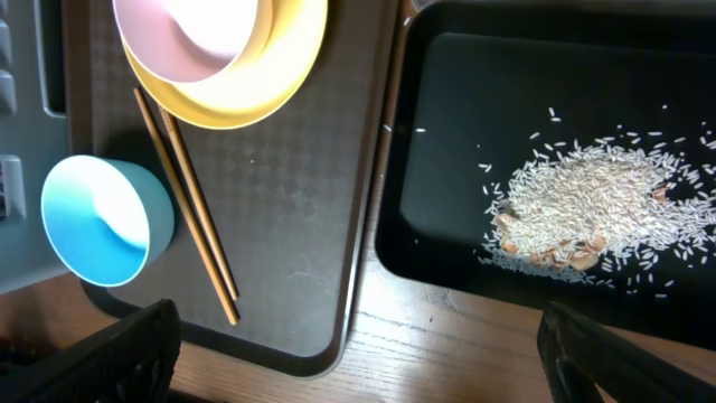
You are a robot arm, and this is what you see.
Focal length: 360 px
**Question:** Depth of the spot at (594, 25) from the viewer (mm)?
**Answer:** 220

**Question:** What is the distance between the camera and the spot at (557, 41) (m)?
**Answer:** 0.242

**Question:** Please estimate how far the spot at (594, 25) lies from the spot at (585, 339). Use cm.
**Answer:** 22.3

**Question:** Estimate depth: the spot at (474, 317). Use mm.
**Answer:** 300

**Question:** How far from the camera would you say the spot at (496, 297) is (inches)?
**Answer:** 10.3

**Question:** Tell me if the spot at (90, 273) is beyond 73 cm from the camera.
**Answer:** Nope.

